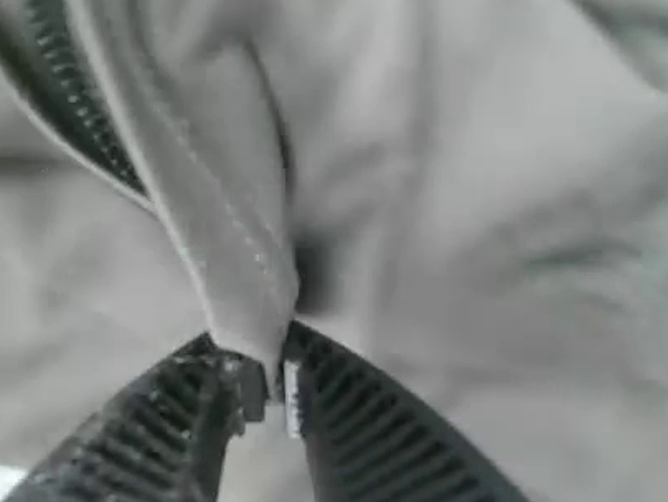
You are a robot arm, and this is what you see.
How much distance lies between pixel column 81, row 256 and pixel column 324, row 210, point to point? In m, please. A rough figure will do. Tell me briefly.
Close to 0.05m.

Depth reading at pixel column 236, row 299? In m, please. A rough figure will do. Tell me briefly.
Around 0.13m.

distance camera pixel column 172, row 202
In m, please. A rough figure will do. Tell me briefly.
Roughly 0.14m from the viewpoint.

Is pixel column 434, row 233 in excess of 0.24m from the lens?
No.

How much distance separates the camera from pixel column 324, row 210? In m, please. A rough figure will do. Tell me briefly.
Estimated at 0.16m.

the depth at pixel column 447, row 192? In m, please. A rough figure will do. Tell me briefly.
Close to 0.16m.

Q: distance between pixel column 172, row 202 and pixel column 558, row 198? In m, please. A rough figure will do. Tell me briefly.
approx 0.08m

